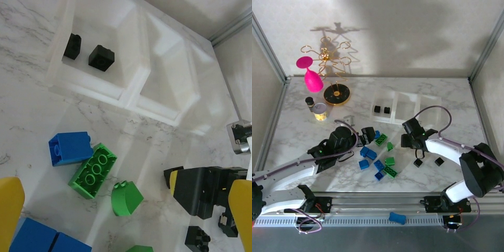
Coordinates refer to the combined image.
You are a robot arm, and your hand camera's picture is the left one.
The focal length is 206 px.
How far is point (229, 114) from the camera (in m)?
0.425
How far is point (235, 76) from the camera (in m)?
0.716
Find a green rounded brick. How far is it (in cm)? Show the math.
Pixel: (126, 198)
Edges: (115, 184), (133, 212)
Size in pixels = √((133 − 115)² + (212 − 184)²) = 33 px
Actual size ≈ 4.3 cm
Distance from the camera = focal length × actual size / size in pixels = 206 × 4.3 / 33 = 26.8 cm
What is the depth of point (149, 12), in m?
0.362
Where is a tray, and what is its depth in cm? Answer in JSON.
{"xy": [135, 79], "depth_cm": 29.6}
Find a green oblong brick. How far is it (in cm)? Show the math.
Pixel: (93, 171)
Edges: (79, 193), (108, 149)
Size in pixels = √((108 − 79)² + (193 − 149)²) = 53 px
Actual size ≈ 6.6 cm
Distance from the camera = focal length × actual size / size in pixels = 206 × 6.6 / 53 = 25.7 cm
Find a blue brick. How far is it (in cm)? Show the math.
Pixel: (70, 147)
Edges: (50, 151), (90, 144)
Size in pixels = √((90 − 50)² + (151 − 144)²) = 41 px
Actual size ≈ 5.0 cm
Distance from the camera = focal length × actual size / size in pixels = 206 × 5.0 / 41 = 25.1 cm
